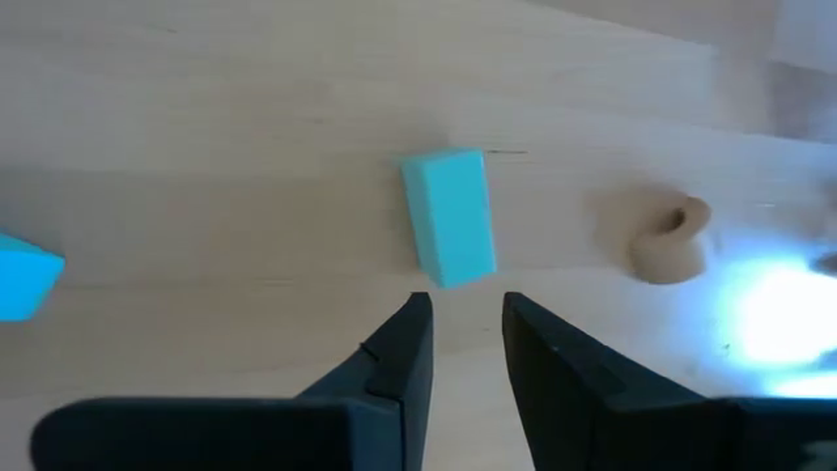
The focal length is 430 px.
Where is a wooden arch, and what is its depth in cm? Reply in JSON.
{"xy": [670, 241], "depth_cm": 26.9}
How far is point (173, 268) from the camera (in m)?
0.182
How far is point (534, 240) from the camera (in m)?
0.250
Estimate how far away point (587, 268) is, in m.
0.273
